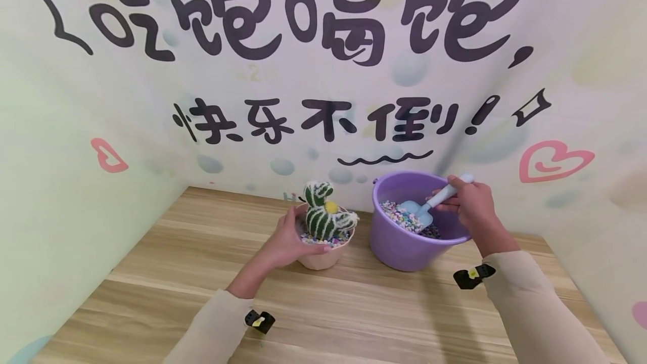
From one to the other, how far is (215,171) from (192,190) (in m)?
0.135

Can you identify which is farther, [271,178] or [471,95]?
[271,178]

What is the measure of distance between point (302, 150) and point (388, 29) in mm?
290

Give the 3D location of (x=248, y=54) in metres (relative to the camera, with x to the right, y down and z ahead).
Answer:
(-0.122, -0.225, 0.386)

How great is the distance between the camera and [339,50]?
37.3 centimetres

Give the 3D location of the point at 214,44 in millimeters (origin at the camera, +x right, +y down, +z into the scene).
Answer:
(-171, -234, 374)

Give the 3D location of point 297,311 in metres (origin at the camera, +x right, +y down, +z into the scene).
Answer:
(-0.051, 0.273, 0.462)

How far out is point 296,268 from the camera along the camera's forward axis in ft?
1.714

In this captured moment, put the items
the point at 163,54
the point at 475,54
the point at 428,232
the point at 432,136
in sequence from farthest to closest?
the point at 428,232 > the point at 432,136 > the point at 163,54 > the point at 475,54

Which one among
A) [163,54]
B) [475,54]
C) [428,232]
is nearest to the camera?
[475,54]

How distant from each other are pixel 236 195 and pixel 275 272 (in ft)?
0.932

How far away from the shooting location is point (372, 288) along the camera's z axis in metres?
0.512

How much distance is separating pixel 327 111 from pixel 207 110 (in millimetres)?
232

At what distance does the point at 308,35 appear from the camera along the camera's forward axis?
0.366 metres

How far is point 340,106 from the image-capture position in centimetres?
44.2

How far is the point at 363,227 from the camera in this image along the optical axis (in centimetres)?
63.4

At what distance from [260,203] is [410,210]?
0.399 meters

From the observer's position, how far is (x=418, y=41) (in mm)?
349

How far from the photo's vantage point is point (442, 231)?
57.9 cm

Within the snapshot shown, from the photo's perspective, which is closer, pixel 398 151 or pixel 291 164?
pixel 398 151

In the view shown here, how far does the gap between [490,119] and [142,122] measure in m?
0.687

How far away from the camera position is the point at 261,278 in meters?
0.371
